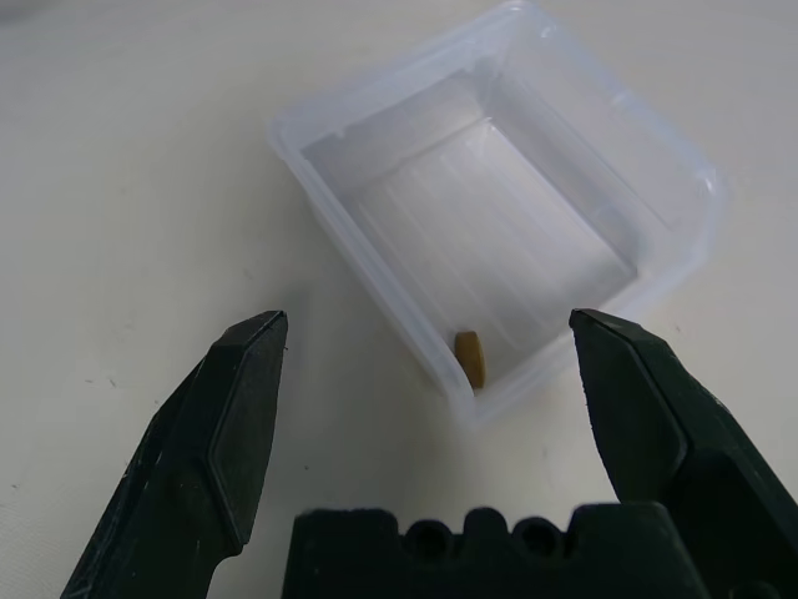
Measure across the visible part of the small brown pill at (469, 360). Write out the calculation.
True size ≈ 2.0 cm
Edge pixels: (464, 331), (475, 389)
Apparent size = √((475 − 464)² + (389 − 331)²) = 59 px
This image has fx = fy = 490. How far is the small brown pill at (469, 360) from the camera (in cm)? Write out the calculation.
Distance = focal length × true size / apparent size = 490 × 2.0 / 59 = 16.6 cm
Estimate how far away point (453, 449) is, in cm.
15.9
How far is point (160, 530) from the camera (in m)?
0.07
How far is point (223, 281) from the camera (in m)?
0.18
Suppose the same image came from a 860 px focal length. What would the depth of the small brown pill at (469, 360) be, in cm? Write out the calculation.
Distance = focal length × true size / apparent size = 860 × 2.0 / 59 = 29.2 cm
